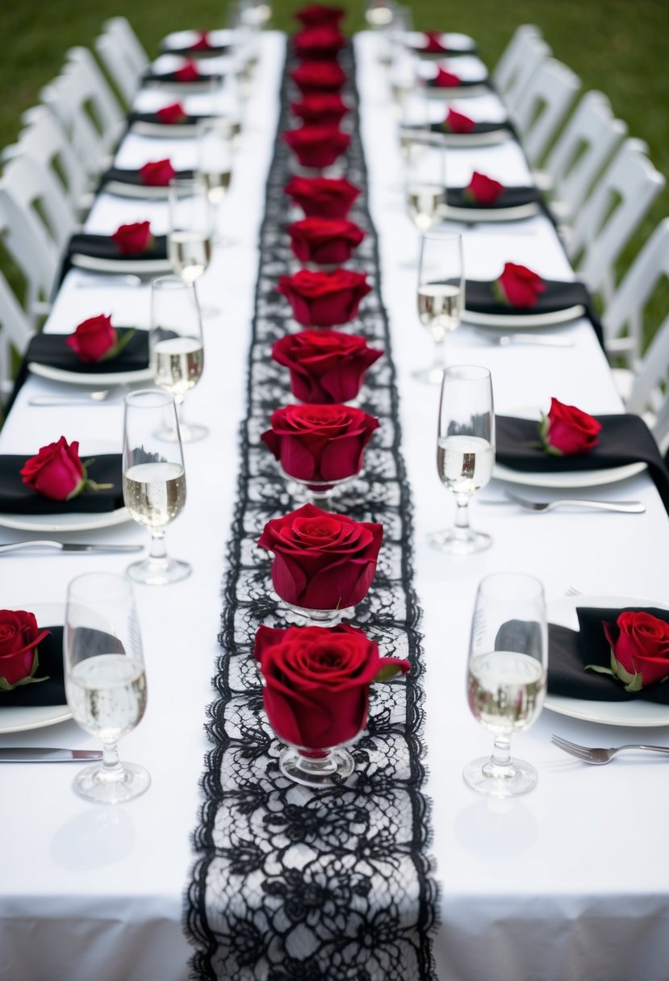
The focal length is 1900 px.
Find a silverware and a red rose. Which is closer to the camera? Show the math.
Silverware: pixel (579, 503), depth ≈ 225.8 cm
Red rose: pixel (319, 681), depth ≈ 172.7 cm
Comparison: 172.7 < 225.8
Closer to the camera: red rose
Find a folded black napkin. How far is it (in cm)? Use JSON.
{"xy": [73, 363], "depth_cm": 256.2}
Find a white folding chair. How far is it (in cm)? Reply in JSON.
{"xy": [613, 216], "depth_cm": 361.3}
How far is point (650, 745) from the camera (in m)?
1.862
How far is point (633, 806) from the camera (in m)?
1.807
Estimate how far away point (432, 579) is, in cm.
212.3
